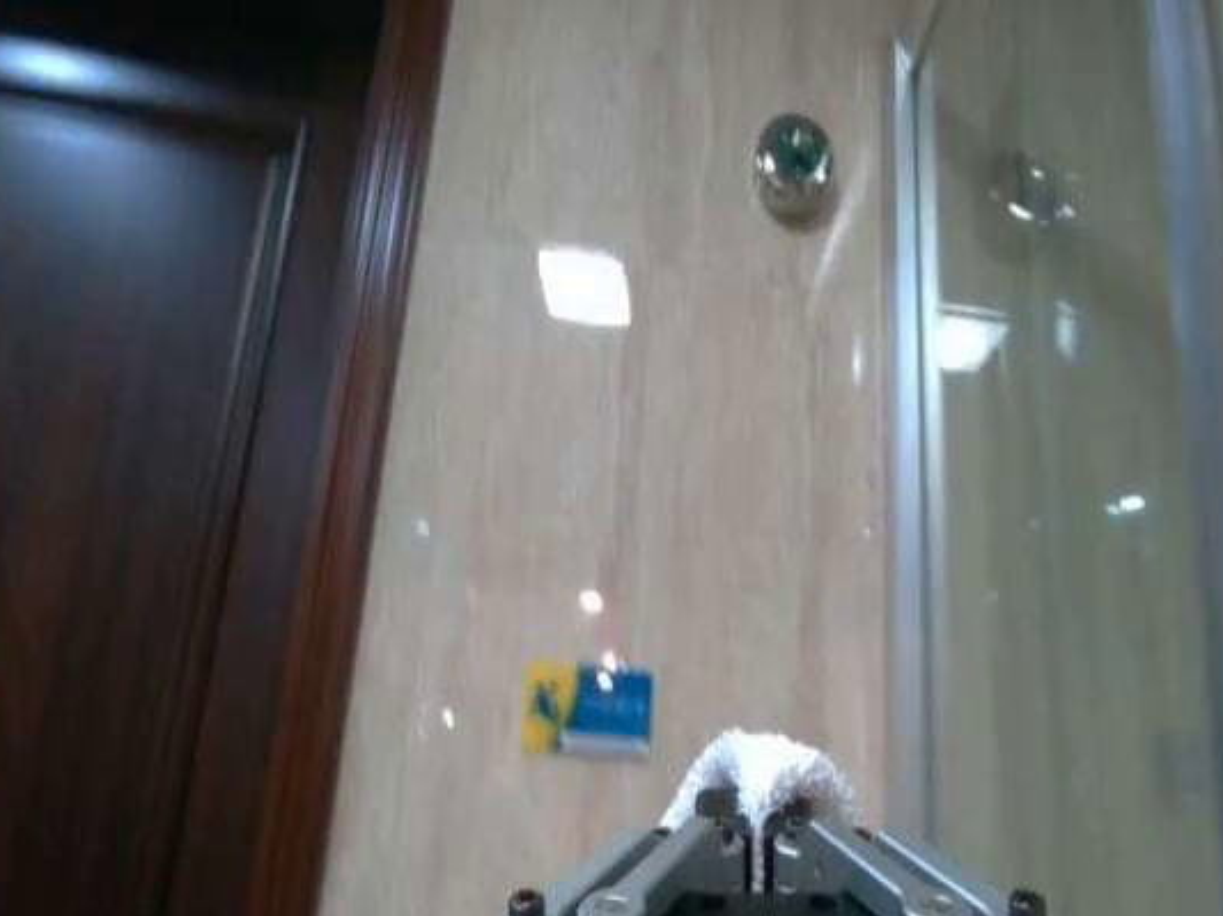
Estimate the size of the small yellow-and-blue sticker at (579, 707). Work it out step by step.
Real span ≈ 11.1 cm
Opposite edges: (529, 706), (651, 710)
Apparent span = √((651 - 529)² + (710 - 706)²) = 122 px
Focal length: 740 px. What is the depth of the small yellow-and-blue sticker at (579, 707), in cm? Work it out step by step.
Depth = focal length · real span / apparent span = 740 · 11.1 / 122 = 67.3 cm
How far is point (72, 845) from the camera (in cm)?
70.1
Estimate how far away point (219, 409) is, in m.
0.81
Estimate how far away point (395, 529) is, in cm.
69.8
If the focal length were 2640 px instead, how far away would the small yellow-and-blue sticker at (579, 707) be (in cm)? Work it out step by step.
Depth = focal length · real span / apparent span = 2640 · 11.1 / 122 = 240.2 cm
